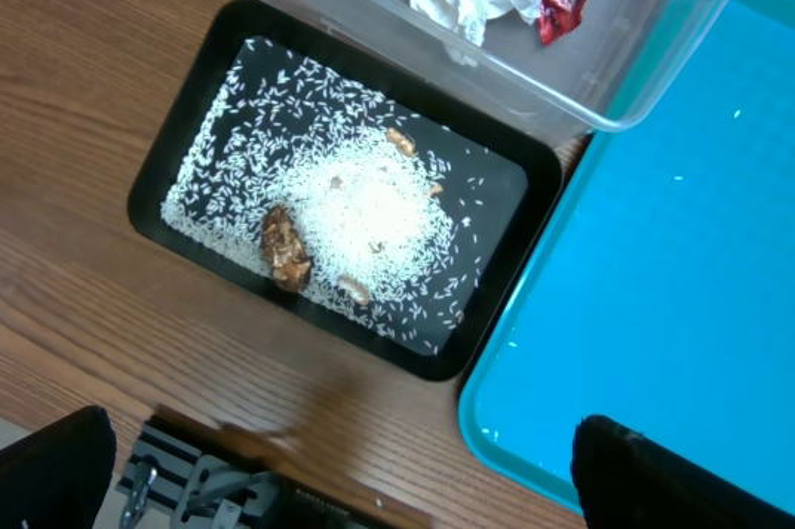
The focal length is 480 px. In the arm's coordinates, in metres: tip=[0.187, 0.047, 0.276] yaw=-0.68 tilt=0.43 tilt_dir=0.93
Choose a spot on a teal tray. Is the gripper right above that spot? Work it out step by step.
Teal tray: pixel (656, 335)
Going straight down, the gripper lands at: (350, 298)
Gap right in the picture ≈ 0.238 m
Gap up in the picture ≈ -0.027 m
Picture right, in the arm's axes = (cos(yaw), sin(yaw)) = (cos(-0.68), sin(-0.68)) = (0.778, -0.629)
Picture up, in the arm's axes = (-sin(yaw), cos(yaw)) = (0.629, 0.778)
Move = gap right * picture right + gap up * picture up = 0.238 * (0.778, -0.629) + (-0.027) * (0.629, 0.778) = (0.168, -0.171) m
New position = tip + move = (0.187, 0.047) + (0.168, -0.171) = (0.355, -0.124) m
Distance to move = sqrt(0.168^2 + (-0.171)^2) = 0.240 m
Lined up (within 0.02 m)? 0.240 >= 0.02, so no
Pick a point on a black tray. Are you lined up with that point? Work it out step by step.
Black tray: pixel (246, 20)
Going straight down, the gripper lands at: (350, 298)
Gap right in the picture ≈ -0.078 m
Gap up in the picture ≈ 0.207 m
Picture right, in the arm's axes = (cos(yaw), sin(yaw)) = (cos(-0.68), sin(-0.68)) = (0.778, -0.629)
Picture up, in the arm's axes = (-sin(yaw), cos(yaw)) = (0.629, 0.778)
Move = gap right * picture right + gap up * picture up = -0.078 * (0.778, -0.629) + 0.207 * (0.629, 0.778) = (0.070, 0.210) m
New position = tip + move = (0.187, 0.047) + (0.070, 0.210) = (0.257, 0.257) m
Distance to move = sqrt(0.070^2 + 0.210^2) = 0.221 m
Lined up (within 0.02 m)? 0.221 >= 0.02, so no
